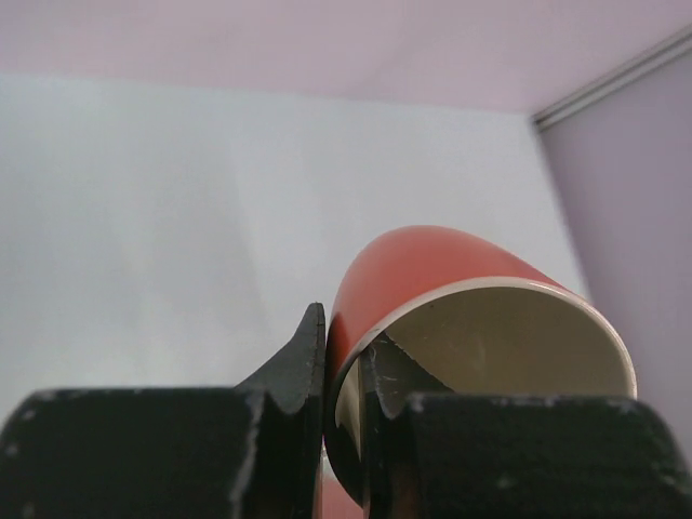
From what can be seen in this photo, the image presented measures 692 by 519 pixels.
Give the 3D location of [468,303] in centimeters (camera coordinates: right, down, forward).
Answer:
(4.7, 1.6, 16.7)

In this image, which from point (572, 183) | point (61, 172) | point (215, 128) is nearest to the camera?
point (61, 172)

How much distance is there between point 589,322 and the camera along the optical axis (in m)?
0.11

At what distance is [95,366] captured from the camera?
0.34 m

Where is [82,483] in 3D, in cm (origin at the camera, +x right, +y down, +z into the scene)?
(-1.9, 1.6, 3.0)

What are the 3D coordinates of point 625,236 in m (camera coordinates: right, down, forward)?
(0.486, -0.047, 0.738)

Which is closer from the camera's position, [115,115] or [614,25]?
[115,115]

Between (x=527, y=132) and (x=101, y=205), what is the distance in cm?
68.6

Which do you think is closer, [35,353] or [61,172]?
[35,353]

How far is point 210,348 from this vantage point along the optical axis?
0.39 metres

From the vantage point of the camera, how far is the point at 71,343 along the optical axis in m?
0.33

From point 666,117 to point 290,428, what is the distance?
84.2 centimetres

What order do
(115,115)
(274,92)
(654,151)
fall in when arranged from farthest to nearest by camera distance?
(654,151) → (274,92) → (115,115)

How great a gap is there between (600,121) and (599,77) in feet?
0.25

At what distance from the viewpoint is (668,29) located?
0.60m

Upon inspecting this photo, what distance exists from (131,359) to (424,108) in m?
0.50

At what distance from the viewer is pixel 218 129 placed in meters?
0.44

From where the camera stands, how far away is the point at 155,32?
0.36 m

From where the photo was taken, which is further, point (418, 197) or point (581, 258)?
point (581, 258)

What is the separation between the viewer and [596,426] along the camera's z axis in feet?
0.10

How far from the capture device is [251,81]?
0.46m

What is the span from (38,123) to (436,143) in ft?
1.55

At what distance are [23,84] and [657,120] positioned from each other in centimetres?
84.0
